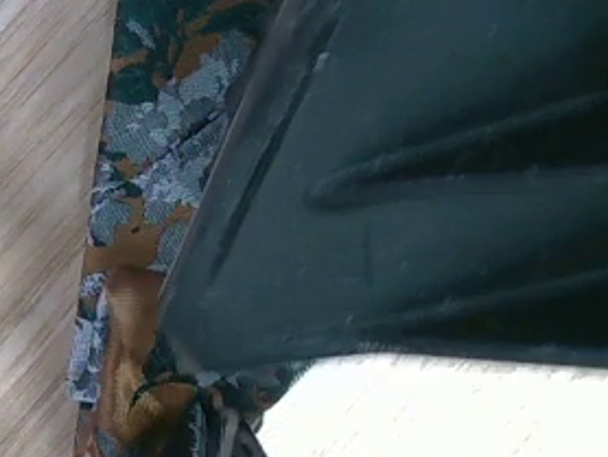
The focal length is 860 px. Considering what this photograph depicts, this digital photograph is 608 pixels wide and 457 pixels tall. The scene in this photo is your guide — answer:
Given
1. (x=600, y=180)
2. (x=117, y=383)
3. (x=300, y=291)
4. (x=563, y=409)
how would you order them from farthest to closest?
(x=563, y=409)
(x=117, y=383)
(x=300, y=291)
(x=600, y=180)

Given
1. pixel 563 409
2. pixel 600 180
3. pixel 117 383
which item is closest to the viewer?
pixel 600 180

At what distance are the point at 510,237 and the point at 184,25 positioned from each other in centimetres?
6.8

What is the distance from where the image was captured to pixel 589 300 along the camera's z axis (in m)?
0.094

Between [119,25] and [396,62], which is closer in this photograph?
[396,62]

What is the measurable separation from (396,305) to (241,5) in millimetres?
61

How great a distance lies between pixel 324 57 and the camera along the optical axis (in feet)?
0.279

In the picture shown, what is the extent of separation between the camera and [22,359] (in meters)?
0.143

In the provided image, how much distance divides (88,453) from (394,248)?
7.2 cm

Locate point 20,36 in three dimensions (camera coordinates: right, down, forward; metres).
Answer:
(-0.047, -0.032, 0.142)

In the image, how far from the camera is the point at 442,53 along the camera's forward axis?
84 mm

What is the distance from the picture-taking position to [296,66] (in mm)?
86

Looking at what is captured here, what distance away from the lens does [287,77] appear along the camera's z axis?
0.285 ft

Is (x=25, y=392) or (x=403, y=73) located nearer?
(x=403, y=73)

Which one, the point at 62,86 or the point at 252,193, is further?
the point at 62,86

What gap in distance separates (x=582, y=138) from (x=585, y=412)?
11.2 centimetres

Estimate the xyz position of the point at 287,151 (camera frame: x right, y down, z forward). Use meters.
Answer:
(-0.002, -0.008, 0.092)

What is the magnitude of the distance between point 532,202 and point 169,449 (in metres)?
0.061

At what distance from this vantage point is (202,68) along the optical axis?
5.45 inches

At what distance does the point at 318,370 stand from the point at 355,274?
6.4 centimetres

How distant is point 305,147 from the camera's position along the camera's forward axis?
0.302 feet

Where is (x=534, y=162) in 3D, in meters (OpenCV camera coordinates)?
(0.021, -0.006, 0.084)

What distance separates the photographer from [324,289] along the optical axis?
10.3cm
